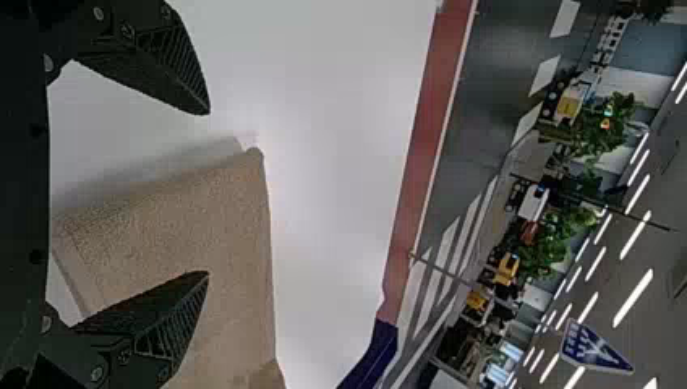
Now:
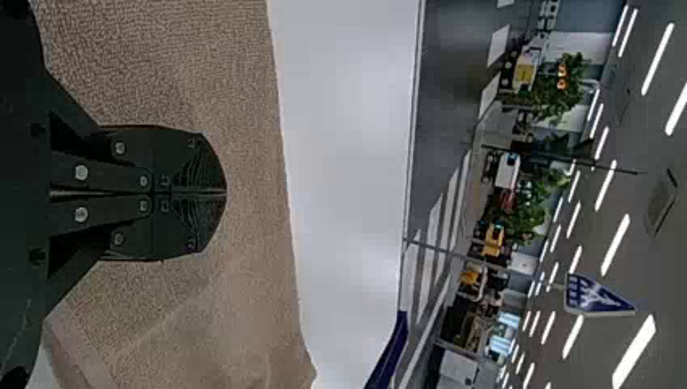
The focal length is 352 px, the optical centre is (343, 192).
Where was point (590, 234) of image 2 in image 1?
[610, 282]
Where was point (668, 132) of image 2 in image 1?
out of view
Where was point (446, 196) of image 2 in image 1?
[463, 219]
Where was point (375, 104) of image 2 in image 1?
[363, 168]
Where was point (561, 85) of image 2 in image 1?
[605, 124]
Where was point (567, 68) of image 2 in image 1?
[615, 108]
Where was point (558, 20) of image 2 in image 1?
[616, 55]
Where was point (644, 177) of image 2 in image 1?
[675, 234]
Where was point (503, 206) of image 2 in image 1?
[522, 237]
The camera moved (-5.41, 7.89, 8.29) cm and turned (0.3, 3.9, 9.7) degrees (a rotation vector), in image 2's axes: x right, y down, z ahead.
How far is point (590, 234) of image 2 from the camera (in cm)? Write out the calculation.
Match in image 1: (610, 282)
Lens distortion: small
With the camera's turn undone = (610, 282) rotated by (-0.3, -3.9, -9.7) degrees = (585, 237)
Parallax in x = 585 - 590 = -5 px, too small to triangulate
Depth by eye: about 714.7 cm
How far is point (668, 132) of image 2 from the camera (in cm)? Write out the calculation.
Match in image 1: out of view, so can't triangulate
Depth by eye: about 491.1 cm
